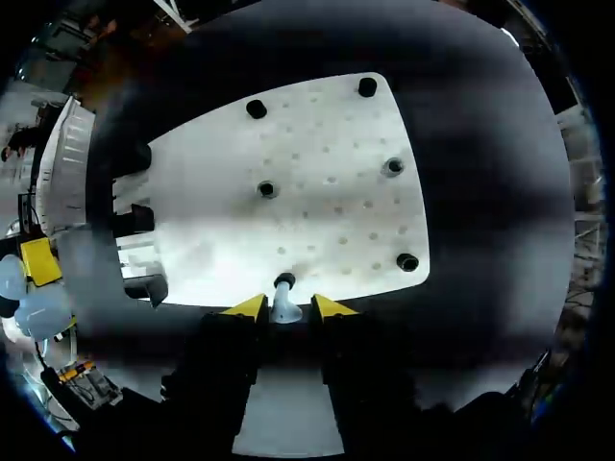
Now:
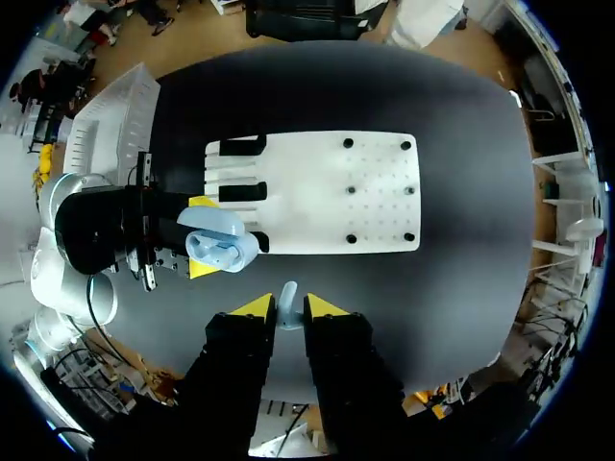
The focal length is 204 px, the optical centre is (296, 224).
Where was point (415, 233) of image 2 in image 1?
[419, 252]
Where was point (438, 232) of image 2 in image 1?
[463, 239]
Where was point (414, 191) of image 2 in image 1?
[404, 167]
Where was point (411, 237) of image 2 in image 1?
[413, 262]
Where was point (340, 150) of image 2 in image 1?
[247, 125]
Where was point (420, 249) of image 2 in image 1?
[431, 279]
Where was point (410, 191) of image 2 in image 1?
[395, 168]
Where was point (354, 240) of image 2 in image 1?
[290, 284]
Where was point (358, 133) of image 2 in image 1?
[277, 89]
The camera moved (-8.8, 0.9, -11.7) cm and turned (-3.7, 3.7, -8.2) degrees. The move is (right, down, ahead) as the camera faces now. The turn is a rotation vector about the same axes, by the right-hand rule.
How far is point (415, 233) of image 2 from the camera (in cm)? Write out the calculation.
Same point in image 1: (419, 252)
Lens distortion: too large to triangulate
Depth ≈ 24.1 cm
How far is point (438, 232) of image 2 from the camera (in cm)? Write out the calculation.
Same point in image 1: (463, 239)
Lens distortion: too large to triangulate
Depth ≈ 24.2 cm
